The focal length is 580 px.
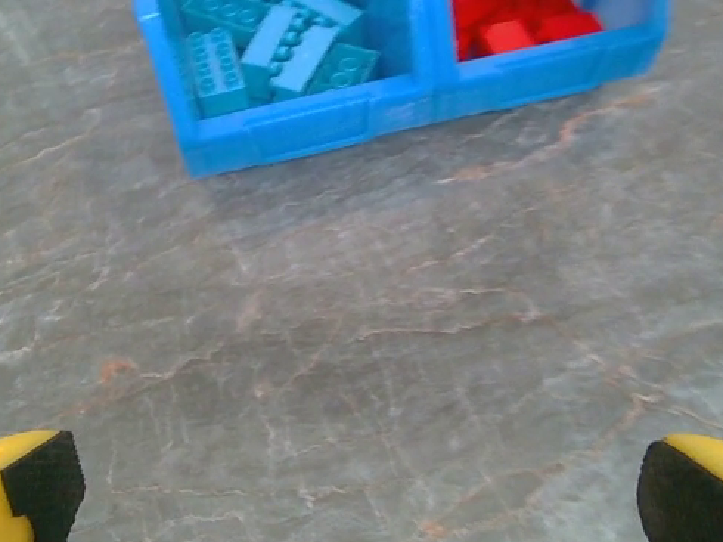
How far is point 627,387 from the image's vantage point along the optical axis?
0.30m

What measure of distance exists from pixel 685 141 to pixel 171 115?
326 mm

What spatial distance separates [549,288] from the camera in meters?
0.33

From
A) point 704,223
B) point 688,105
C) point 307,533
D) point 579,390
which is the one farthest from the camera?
point 688,105

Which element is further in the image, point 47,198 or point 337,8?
point 337,8

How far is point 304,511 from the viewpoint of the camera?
272mm

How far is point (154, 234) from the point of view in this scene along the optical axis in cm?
35.1

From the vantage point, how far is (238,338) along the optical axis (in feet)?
1.04

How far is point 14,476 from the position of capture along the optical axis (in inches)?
3.05

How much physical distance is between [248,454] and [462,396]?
0.11 meters

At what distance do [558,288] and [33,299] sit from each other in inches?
11.79

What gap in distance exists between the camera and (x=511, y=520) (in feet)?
0.89

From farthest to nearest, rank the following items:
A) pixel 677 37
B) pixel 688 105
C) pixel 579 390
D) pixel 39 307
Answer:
pixel 677 37, pixel 688 105, pixel 39 307, pixel 579 390

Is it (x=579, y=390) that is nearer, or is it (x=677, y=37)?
(x=579, y=390)

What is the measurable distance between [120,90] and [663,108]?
1.264 ft

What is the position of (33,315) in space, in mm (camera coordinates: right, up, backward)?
(-185, -25, -324)

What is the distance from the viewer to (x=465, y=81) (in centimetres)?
33.5

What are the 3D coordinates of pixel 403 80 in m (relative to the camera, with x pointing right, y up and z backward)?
(0.024, 0.111, -0.333)

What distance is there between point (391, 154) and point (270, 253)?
0.10 metres

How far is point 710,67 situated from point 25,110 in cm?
49.7

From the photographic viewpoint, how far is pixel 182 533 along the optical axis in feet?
0.88

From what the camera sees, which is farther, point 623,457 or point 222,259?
point 222,259

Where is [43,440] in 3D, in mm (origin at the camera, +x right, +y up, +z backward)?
(-47, -25, -85)
